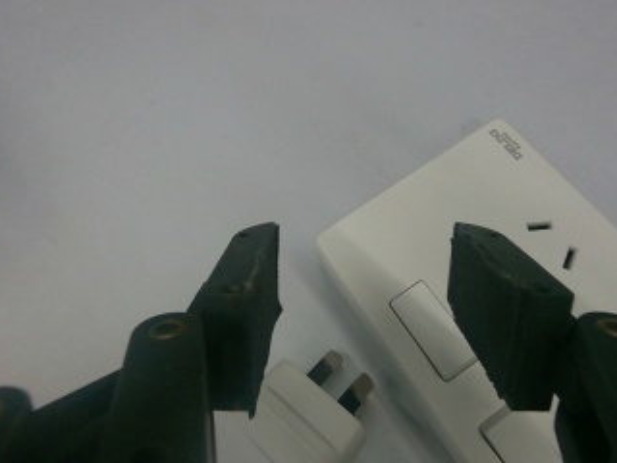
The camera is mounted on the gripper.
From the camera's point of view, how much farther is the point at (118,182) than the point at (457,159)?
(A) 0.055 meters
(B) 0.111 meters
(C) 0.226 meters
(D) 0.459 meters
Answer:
A
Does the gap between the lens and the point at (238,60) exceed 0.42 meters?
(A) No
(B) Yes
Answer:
A
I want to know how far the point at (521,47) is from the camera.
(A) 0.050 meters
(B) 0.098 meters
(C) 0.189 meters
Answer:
C
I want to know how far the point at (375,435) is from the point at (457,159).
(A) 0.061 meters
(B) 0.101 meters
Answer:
B
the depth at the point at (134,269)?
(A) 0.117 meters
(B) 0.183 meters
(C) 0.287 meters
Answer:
B
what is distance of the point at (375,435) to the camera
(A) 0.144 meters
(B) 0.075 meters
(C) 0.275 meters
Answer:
A
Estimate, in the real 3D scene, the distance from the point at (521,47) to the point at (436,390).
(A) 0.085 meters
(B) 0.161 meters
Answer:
B
